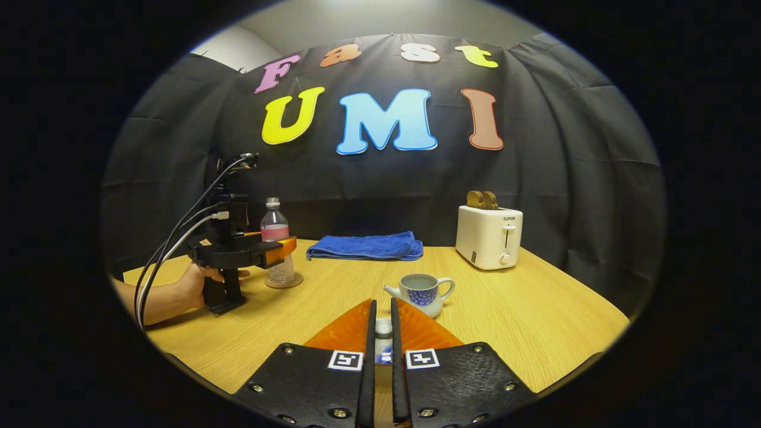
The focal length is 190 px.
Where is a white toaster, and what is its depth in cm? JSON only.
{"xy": [490, 227], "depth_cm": 38.8}
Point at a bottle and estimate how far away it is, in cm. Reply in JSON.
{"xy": [273, 222], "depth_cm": 32.4}
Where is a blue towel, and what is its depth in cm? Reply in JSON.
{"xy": [387, 247], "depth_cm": 55.7}
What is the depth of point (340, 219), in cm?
67.4
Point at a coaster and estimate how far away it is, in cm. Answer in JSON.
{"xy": [297, 280], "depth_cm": 36.6}
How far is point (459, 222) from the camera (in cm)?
56.4
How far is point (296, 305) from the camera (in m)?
0.275
